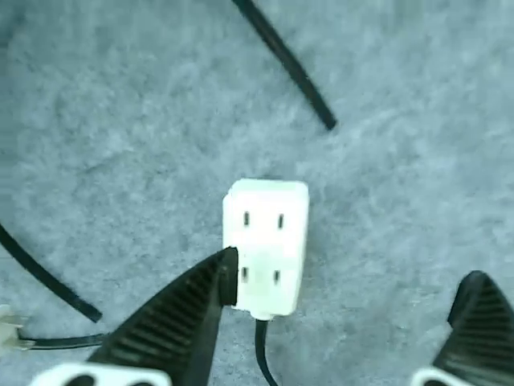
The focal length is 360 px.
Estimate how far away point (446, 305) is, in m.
0.16
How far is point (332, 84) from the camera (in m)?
0.13
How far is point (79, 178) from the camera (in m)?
0.15
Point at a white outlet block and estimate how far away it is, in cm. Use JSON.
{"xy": [266, 241], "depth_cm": 12.8}
